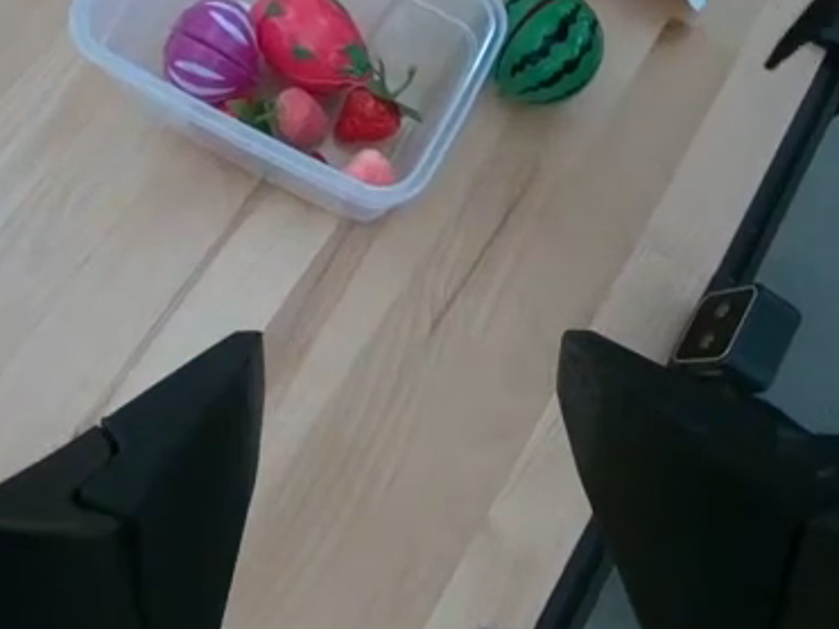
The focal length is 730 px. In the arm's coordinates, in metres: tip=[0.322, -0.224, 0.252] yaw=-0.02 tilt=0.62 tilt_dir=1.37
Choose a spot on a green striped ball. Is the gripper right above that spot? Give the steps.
Green striped ball: at (550, 44)
Spot straight below the gripper: (307, 416)
Offset right in the picture ≈ 0.112 m
Offset up in the picture ≈ 0.177 m
Picture right, in the arm's axes = (cos(yaw), sin(yaw)) = (cos(-0.02), sin(-0.02)) = (1.000, -0.020)
Picture up, in the arm's axes = (-sin(yaw), cos(yaw)) = (0.020, 1.000)
Move = offset right · picture right + offset up · picture up = 0.112 · (1.000, -0.020) + 0.177 · (0.020, 1.000) = (0.116, 0.175) m
New position = tip + move = (0.322, -0.224) + (0.116, 0.175) = (0.438, -0.049) m
Length of the move = √(0.116² + 0.175²) = 0.210 m
Lined up (within 0.02 m)? 0.210 ≥ 0.02, so no
